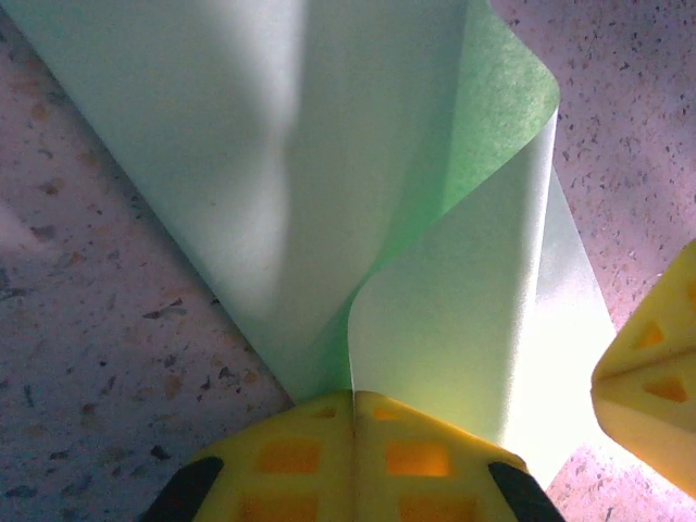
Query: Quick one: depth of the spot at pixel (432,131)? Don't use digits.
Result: ten centimetres
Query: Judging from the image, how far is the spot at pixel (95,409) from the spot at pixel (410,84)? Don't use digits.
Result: nine centimetres
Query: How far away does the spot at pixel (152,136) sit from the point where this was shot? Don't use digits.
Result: seven centimetres
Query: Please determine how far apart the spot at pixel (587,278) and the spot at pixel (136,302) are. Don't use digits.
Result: thirteen centimetres
